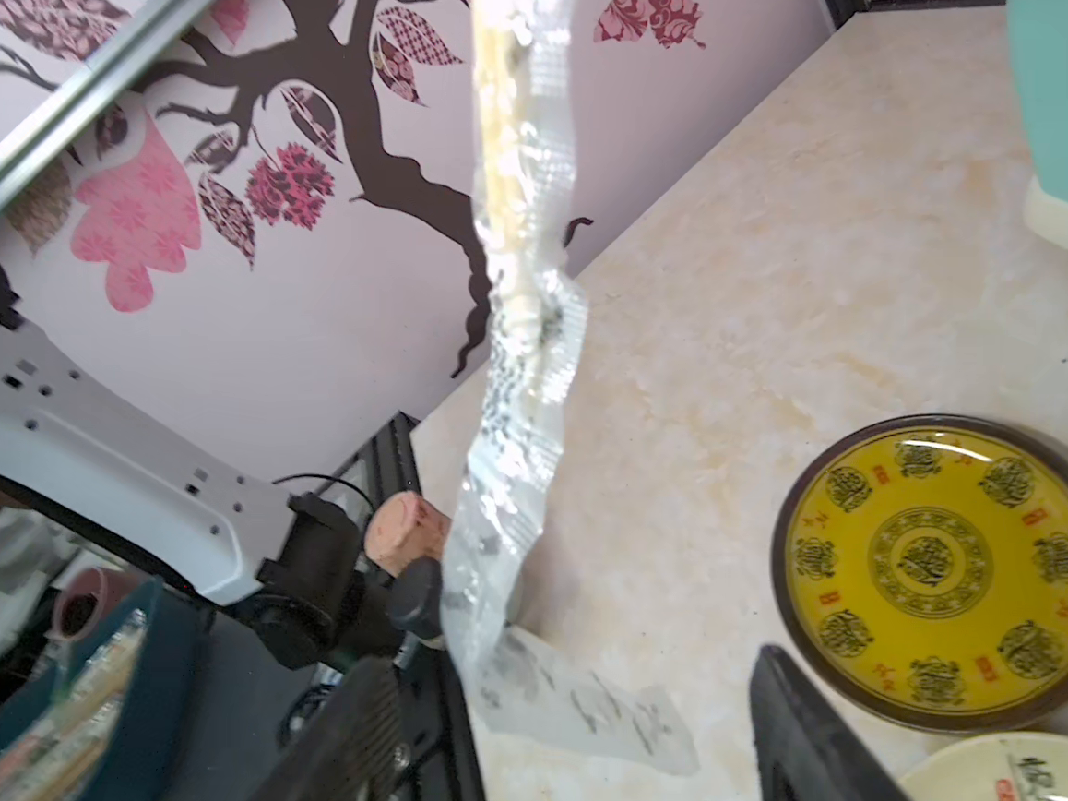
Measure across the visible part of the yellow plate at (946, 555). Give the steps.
True size ≈ 14.5 cm
Edge pixels: (937, 729), (958, 416)
Size in pixels = √((958 − 937)² + (729 − 416)²) = 314 px
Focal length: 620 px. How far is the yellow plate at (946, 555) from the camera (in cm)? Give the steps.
Depth = focal length × true size / size in pixels = 620 × 14.5 / 314 = 28.6 cm
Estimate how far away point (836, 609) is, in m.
0.322
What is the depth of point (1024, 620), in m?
0.273
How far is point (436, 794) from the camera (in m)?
0.399
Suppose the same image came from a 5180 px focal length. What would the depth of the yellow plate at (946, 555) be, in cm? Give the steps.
Depth = focal length × true size / size in pixels = 5180 × 14.5 / 314 = 239.2 cm
